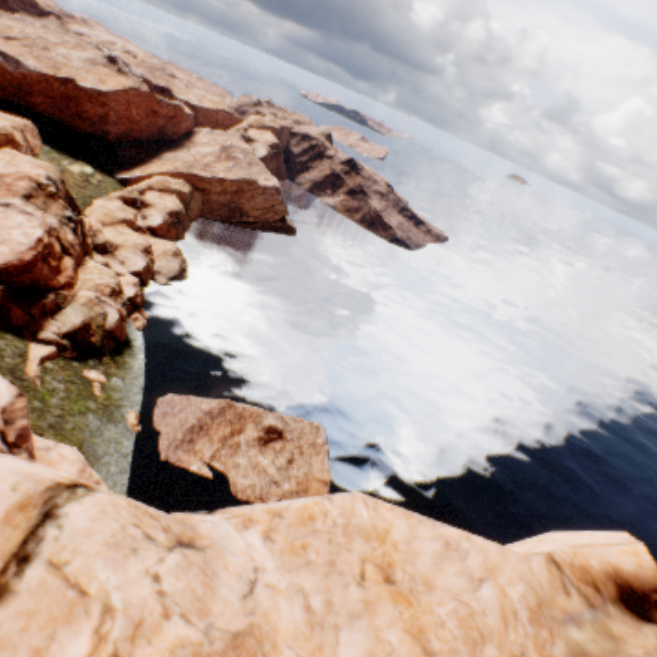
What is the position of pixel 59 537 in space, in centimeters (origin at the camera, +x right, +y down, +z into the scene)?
(-381, 290, 840)

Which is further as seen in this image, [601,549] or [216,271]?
[216,271]

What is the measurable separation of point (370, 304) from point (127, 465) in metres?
46.2

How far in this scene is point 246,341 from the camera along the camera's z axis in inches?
2232

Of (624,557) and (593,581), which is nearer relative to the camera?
(593,581)

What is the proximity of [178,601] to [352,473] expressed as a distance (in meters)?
39.1

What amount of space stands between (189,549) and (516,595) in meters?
6.91

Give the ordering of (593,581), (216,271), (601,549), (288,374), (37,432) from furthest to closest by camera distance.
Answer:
(216,271)
(288,374)
(37,432)
(601,549)
(593,581)

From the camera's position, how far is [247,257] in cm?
7462

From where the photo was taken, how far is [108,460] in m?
36.6

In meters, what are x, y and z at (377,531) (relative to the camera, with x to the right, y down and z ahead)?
(1.00, 4.25, 13.10)

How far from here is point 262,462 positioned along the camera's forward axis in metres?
42.4

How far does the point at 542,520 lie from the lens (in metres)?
52.8

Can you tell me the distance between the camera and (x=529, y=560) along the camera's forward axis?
13.7 meters

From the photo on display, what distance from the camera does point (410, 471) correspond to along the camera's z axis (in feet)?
166

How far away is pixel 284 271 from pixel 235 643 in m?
68.1

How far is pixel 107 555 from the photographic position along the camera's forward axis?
859 centimetres

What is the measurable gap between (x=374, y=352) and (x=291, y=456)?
82.2 feet

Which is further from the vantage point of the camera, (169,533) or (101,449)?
(101,449)

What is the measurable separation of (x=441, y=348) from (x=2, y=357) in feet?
173

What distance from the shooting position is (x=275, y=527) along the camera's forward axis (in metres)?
12.2

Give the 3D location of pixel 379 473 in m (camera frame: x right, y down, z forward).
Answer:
(3.90, 11.24, 48.46)

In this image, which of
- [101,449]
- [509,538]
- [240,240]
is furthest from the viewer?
[240,240]
